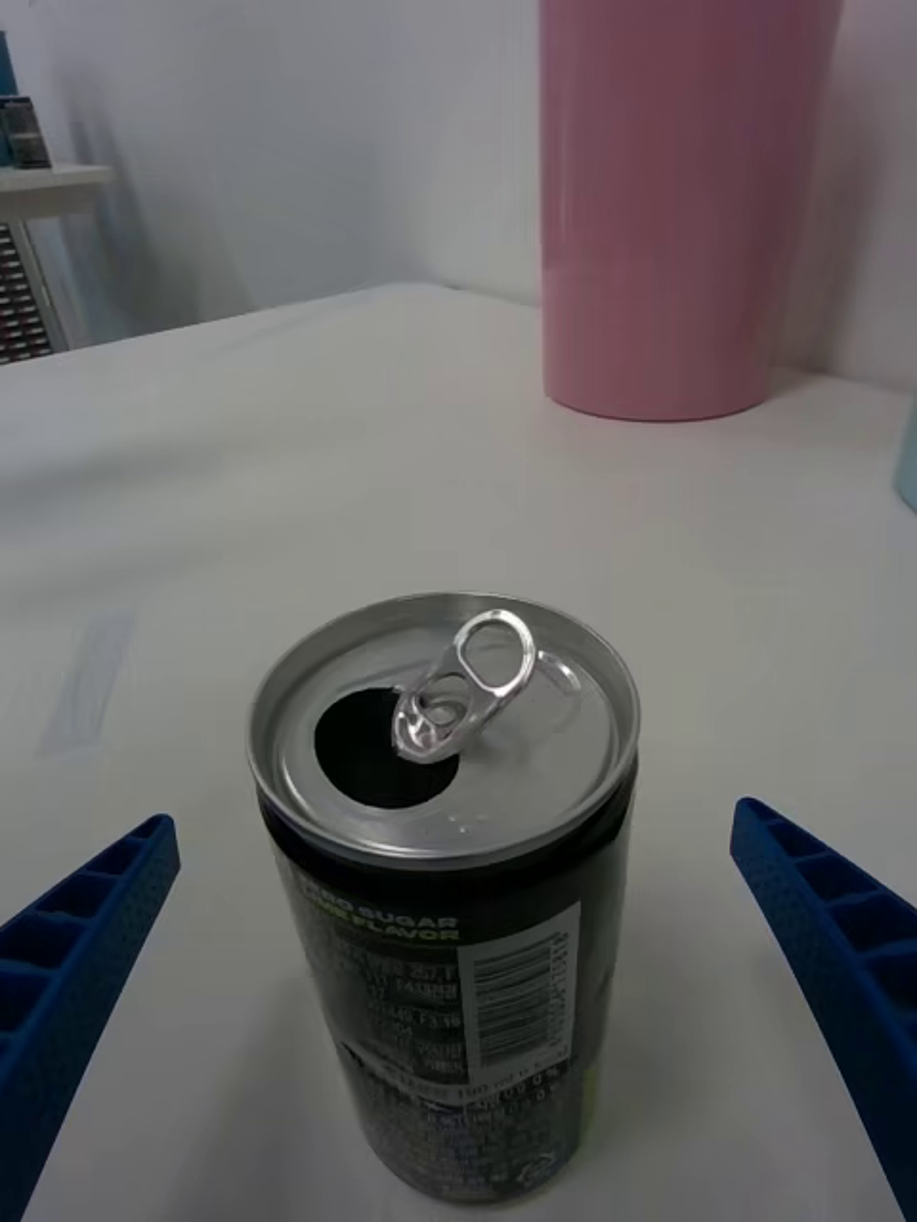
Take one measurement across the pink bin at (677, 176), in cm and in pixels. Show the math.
True size: about 14.4 cm
Edges: (543, 210), (801, 210)
Apparent size = 801 - 543 = 258 px
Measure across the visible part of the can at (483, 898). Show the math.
True size: about 4.5 cm
Edges: (286, 891), (620, 904)
Apparent size = sqrt((620 - 286)^2 + (904 - 891)^2) = 334 px
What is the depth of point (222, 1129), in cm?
15.0
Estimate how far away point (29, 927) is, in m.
0.11
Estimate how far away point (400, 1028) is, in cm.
10.1
